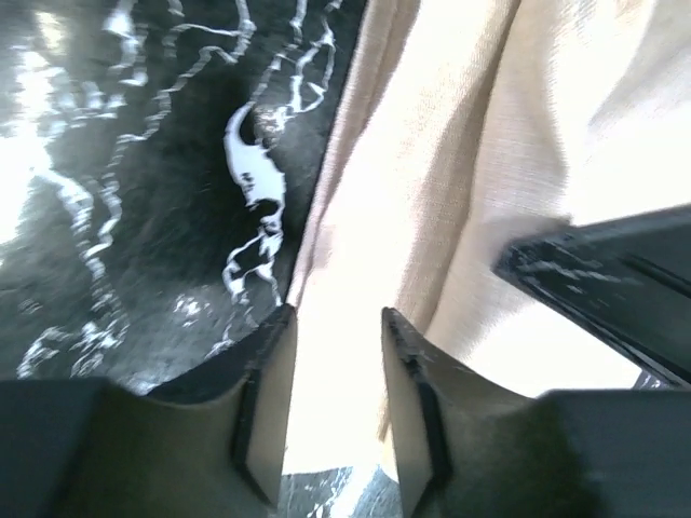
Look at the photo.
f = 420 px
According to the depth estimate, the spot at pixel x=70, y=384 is 3.4 cm from the camera.
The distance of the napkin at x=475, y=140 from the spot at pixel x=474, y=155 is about 0.6 cm.
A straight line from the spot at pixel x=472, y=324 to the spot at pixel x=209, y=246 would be 10.3 cm long.
